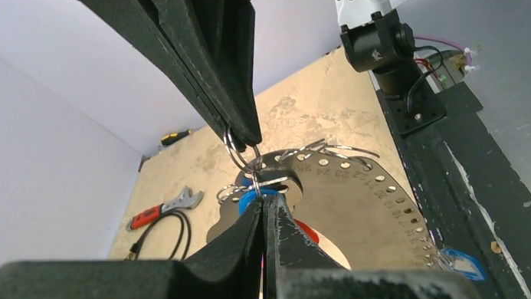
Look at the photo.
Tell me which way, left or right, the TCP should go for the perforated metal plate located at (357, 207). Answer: Right
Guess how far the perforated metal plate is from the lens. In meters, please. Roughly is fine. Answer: 0.18 meters
